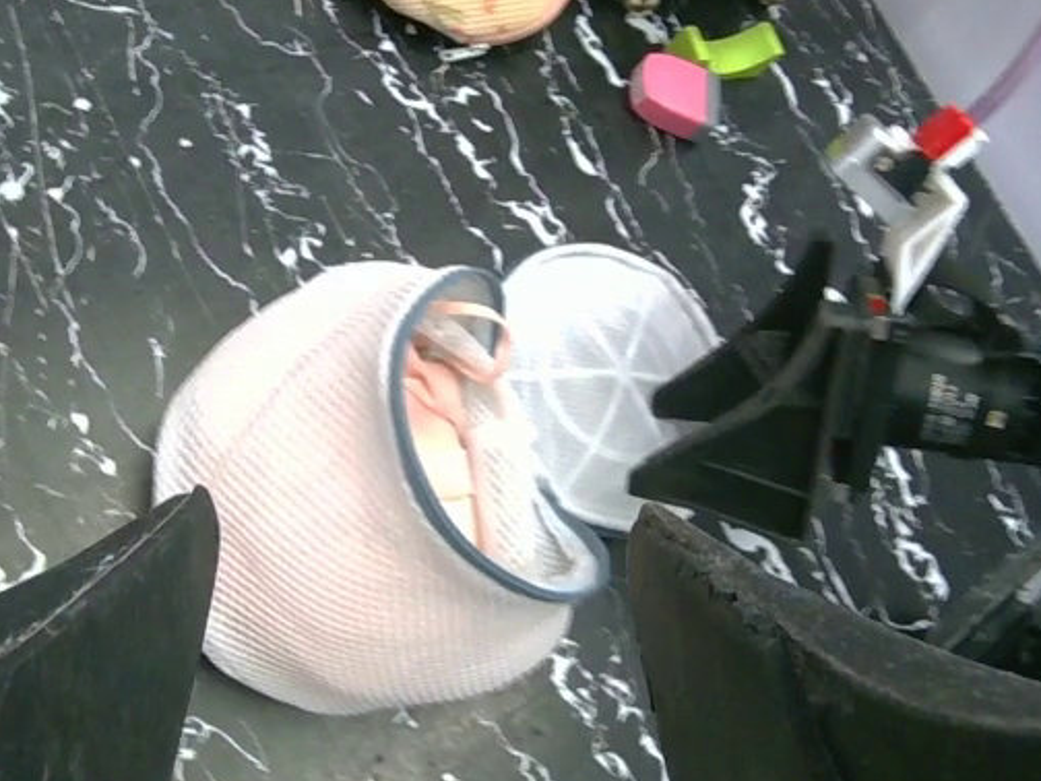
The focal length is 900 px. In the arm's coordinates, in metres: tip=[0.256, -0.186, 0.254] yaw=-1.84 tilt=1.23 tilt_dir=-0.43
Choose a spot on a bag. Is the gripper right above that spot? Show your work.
Bag: pixel (416, 536)
Spot straight below the gripper: (177, 620)
Gap right in the image ≈ 0.054 m
Gap up in the image ≈ 0.020 m
Image right, in the arm's axes = (cos(yaw), sin(yaw)) = (cos(-1.84), sin(-1.84)) = (-0.266, -0.964)
Image up, in the arm's axes = (-sin(yaw), cos(yaw)) = (0.964, -0.266)
Move = gap right × image right + gap up × image up = 0.054 × (-0.266, -0.964) + 0.020 × (0.964, -0.266) = (0.005, -0.057) m
Goal = tip + move = (0.256, -0.186) + (0.005, -0.057) = (0.261, -0.243) m
Distance to move = √(0.005² + (-0.057)²) = 0.057 m
Lined up (within 0.02 m)? 0.057 ≥ 0.02, so no
